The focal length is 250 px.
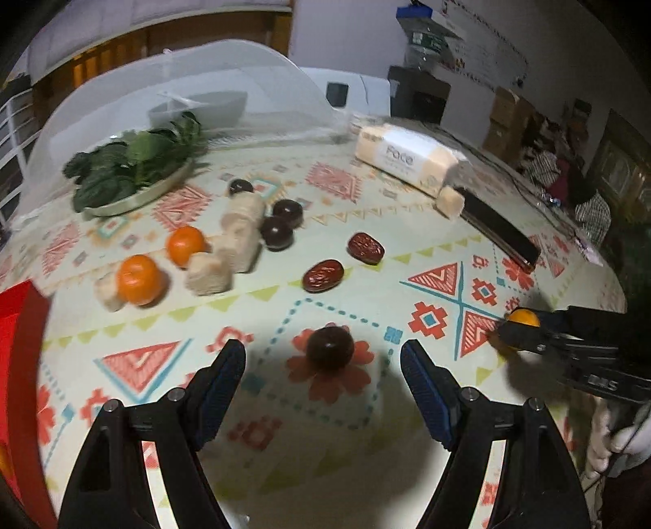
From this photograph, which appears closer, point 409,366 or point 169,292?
point 409,366

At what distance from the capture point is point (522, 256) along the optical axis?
0.752 feet

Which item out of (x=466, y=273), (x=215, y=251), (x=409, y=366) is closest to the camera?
(x=409, y=366)

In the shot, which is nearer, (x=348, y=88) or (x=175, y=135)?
(x=175, y=135)

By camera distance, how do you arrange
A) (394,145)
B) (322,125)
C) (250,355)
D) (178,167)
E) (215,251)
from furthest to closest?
(322,125) → (394,145) → (178,167) → (215,251) → (250,355)

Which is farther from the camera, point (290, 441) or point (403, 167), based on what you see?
point (403, 167)

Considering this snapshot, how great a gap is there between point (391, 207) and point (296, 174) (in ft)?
0.406

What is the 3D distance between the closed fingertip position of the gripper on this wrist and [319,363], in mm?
13

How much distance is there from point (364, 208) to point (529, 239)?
24.5cm

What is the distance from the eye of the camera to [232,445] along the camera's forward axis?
10.5cm

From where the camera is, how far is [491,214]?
28.1cm

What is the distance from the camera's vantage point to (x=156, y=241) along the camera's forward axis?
194 mm

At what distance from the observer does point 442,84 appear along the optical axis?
1.062 m

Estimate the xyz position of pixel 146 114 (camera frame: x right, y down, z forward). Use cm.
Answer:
(-34.5, -31.4, 31.7)

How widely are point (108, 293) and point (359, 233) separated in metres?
0.206

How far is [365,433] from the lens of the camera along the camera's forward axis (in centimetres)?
11.8

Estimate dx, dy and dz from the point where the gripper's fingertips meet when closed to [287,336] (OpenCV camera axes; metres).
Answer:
(-0.023, 0.003, 0.023)

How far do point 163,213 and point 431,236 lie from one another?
28.5cm

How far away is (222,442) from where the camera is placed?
0.105m

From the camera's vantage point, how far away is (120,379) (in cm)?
11.2

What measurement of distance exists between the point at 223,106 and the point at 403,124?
1.702 feet

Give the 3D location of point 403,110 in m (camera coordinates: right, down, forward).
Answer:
(0.464, -0.963, 1.171)

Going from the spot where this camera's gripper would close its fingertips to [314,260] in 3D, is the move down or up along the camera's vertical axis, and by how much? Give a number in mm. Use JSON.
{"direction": "up", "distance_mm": 47}

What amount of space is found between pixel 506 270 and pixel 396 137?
22.0cm

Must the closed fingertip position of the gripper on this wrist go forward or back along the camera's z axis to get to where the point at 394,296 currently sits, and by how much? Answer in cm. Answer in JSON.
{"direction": "forward", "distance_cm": 5.4}

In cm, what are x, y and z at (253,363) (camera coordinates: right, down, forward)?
(-4.2, 5.2, 13.9)

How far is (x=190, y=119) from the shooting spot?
25.9 centimetres
